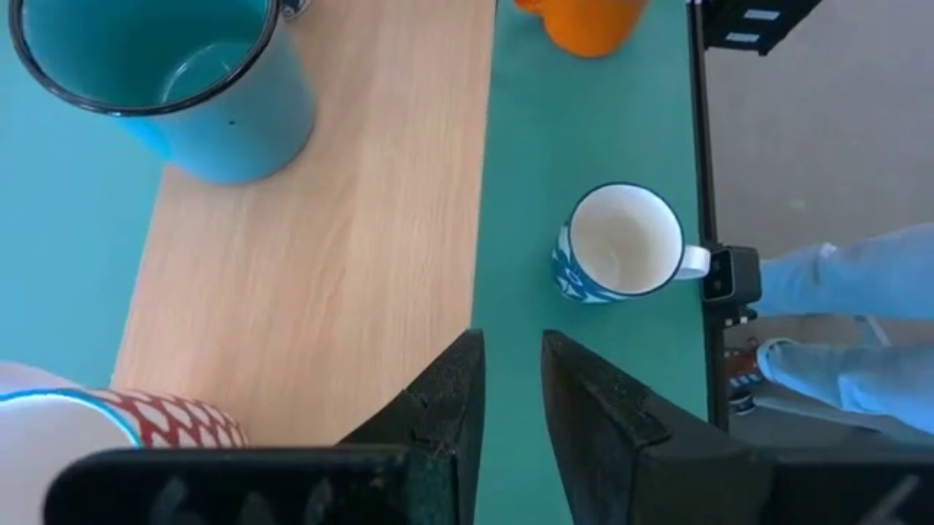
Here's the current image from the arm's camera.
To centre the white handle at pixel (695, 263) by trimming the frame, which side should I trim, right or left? left
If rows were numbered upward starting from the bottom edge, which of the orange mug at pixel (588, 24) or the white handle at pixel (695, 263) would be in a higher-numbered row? the orange mug
